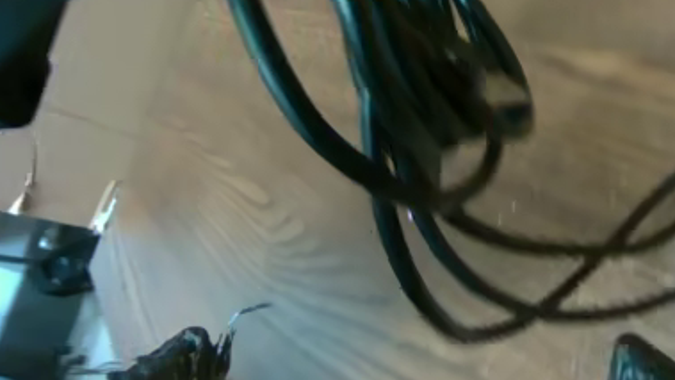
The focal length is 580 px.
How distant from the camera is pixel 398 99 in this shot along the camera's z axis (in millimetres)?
95

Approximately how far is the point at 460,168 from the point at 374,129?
0.740ft

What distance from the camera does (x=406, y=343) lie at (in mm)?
319

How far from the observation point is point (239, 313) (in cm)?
48.9

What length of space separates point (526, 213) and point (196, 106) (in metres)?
0.529

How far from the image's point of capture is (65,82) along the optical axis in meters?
0.829

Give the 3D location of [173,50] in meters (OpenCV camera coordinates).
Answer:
(-0.235, -0.204, 0.875)

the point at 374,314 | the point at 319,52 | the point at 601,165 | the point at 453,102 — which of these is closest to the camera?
the point at 453,102

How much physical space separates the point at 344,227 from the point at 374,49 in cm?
31.1

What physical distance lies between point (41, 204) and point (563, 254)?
794 mm

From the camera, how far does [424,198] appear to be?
0.349 feet

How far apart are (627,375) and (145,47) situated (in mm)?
868

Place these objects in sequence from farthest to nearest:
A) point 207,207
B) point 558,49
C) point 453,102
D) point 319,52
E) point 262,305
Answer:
point 207,207 > point 319,52 > point 262,305 > point 558,49 > point 453,102

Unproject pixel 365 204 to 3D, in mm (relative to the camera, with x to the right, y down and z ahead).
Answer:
(20, 9, 385)

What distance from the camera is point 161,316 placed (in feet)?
2.046

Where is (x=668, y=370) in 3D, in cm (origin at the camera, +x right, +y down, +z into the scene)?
(4.4, 2.4, 7.3)

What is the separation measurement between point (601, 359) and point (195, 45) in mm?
696

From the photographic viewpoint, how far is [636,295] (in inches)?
8.55

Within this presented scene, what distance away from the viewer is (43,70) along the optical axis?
148 millimetres

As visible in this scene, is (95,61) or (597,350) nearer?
(597,350)

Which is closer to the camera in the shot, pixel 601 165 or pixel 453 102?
pixel 453 102

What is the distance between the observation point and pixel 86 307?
385.9 cm

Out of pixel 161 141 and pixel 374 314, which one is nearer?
pixel 374 314
